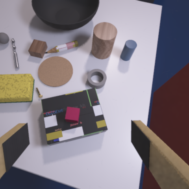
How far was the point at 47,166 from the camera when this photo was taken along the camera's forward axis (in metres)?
0.290

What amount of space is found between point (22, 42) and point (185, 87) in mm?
699

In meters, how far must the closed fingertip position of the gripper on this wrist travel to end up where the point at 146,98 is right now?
0.276

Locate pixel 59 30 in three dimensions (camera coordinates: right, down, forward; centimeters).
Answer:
(-10.6, -19.3, 43.0)

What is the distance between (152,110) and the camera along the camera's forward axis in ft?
3.234

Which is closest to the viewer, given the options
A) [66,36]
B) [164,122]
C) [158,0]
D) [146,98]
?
[146,98]

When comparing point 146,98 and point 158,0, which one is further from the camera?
point 158,0

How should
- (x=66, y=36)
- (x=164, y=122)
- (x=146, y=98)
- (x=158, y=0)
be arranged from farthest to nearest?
(x=158, y=0), (x=164, y=122), (x=66, y=36), (x=146, y=98)

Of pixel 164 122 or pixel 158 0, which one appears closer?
pixel 164 122

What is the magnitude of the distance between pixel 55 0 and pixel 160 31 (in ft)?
3.665

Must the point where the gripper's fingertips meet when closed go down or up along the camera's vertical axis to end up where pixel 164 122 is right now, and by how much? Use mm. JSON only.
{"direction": "down", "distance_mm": 115}

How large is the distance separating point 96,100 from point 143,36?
0.901ft

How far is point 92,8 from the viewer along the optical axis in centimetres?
43.7

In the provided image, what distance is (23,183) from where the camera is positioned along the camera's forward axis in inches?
30.43

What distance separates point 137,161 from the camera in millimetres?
310

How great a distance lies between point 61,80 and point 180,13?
154.4 cm

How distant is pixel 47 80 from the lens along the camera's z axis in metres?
0.358

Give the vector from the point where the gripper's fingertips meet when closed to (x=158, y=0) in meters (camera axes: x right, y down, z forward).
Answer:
(0.638, -0.959, 1.323)

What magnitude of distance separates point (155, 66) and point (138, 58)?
0.820 meters

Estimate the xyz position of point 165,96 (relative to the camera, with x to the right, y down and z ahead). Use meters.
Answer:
(0.408, 0.012, 0.861)

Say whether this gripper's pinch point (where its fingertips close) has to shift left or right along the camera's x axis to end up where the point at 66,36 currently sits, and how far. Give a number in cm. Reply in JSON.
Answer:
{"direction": "left", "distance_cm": 6.9}

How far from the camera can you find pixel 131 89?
373 mm

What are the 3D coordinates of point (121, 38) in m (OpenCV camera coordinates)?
(0.081, -0.169, 0.437)

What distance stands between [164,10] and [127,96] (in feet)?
4.698

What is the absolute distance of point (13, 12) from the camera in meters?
0.444

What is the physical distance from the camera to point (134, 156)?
0.312 m
